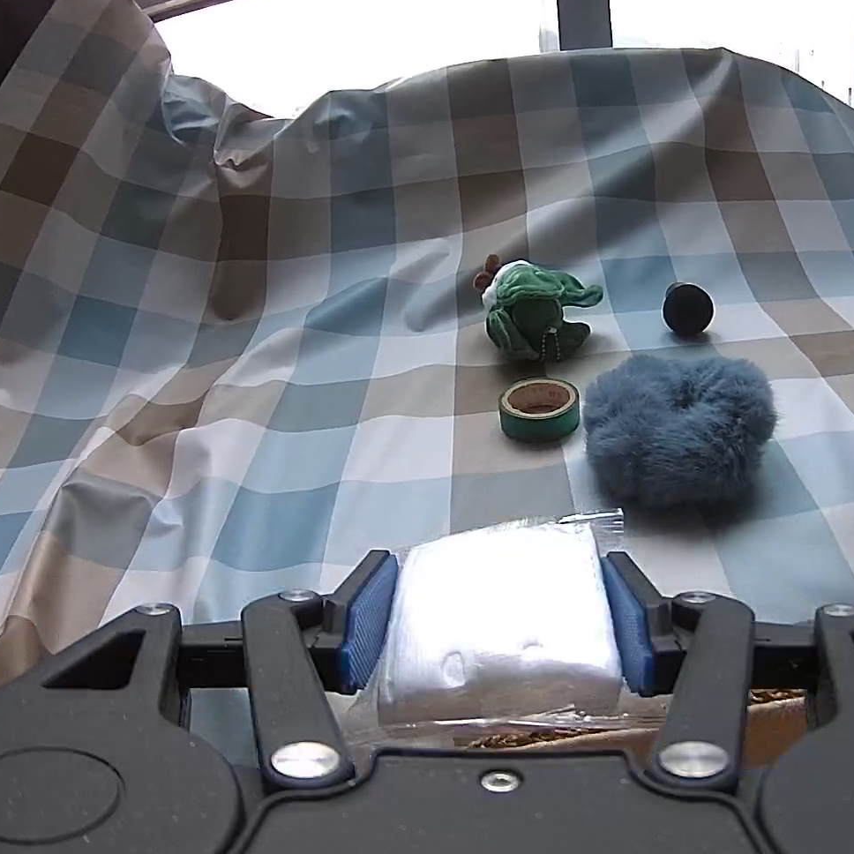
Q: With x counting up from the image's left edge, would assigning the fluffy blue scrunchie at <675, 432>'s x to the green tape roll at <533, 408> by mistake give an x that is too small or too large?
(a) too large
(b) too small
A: (a)
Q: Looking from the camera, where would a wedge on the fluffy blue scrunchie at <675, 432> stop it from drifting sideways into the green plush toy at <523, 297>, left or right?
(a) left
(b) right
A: (a)
